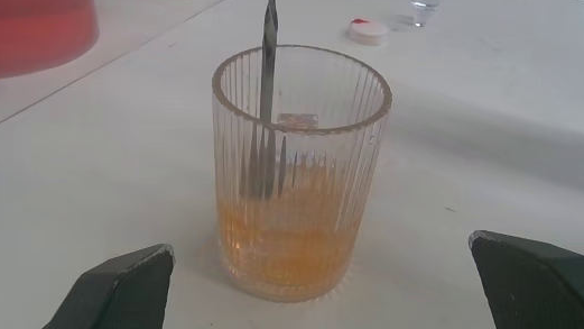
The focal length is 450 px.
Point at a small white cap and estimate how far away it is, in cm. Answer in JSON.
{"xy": [365, 32], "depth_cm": 42.0}
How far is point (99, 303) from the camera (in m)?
0.07
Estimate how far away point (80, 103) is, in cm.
31.4
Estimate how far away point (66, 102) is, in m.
0.31
